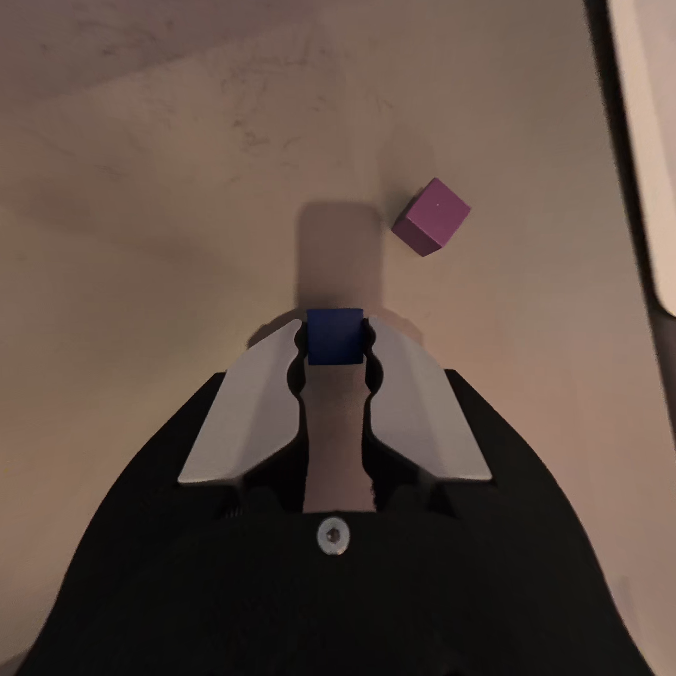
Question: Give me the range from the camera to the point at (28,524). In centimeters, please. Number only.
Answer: 15.2

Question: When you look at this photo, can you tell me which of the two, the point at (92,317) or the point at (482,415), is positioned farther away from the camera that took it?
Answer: point at (92,317)

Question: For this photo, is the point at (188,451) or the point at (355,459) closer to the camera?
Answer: point at (188,451)

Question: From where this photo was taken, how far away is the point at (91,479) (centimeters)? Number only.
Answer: 15.4

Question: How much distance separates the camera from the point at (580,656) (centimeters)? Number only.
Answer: 3.8

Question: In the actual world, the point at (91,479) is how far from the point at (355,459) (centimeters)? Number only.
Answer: 14.5

